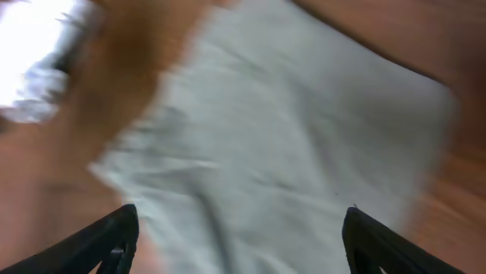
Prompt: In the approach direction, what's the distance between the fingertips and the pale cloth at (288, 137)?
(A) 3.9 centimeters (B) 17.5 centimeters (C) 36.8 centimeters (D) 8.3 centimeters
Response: (B)

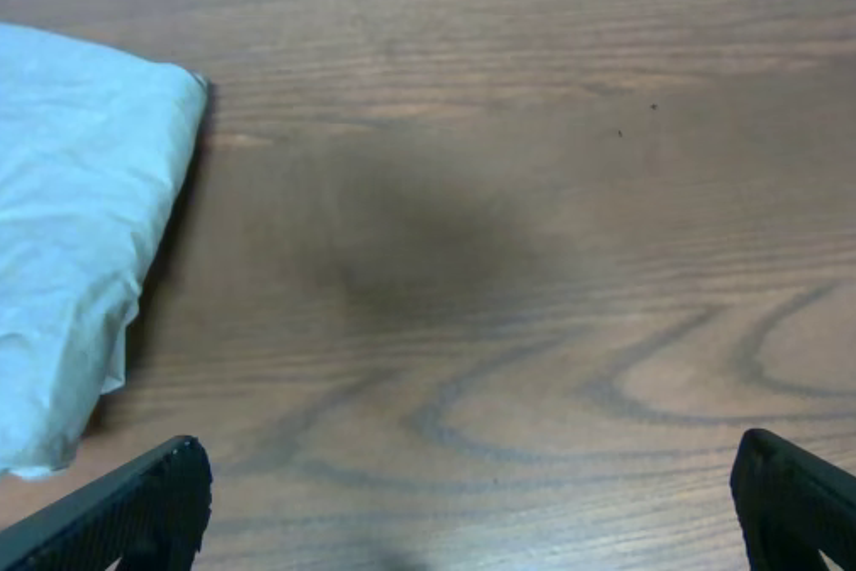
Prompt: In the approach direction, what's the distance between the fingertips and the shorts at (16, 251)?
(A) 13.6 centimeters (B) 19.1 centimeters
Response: (B)

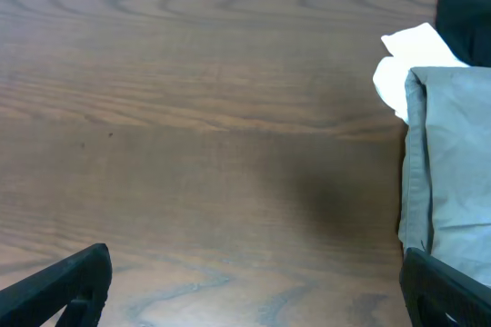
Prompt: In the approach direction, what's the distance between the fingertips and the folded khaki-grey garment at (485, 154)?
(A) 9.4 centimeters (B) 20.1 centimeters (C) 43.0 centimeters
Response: (B)

